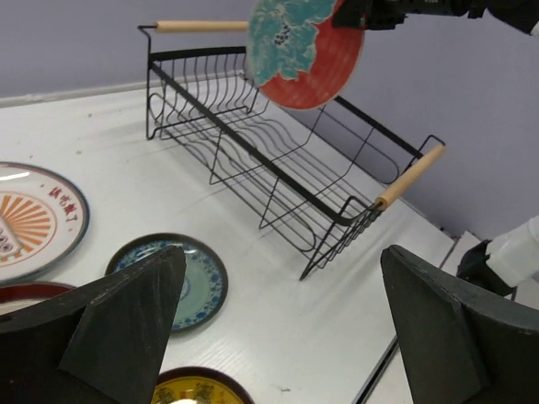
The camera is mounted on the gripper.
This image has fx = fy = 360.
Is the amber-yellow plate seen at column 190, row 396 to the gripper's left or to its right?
Left.

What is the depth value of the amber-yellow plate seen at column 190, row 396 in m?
Approximately 0.381 m.

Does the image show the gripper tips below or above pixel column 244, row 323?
Above.

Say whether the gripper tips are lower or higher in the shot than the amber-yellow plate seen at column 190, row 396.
Higher.

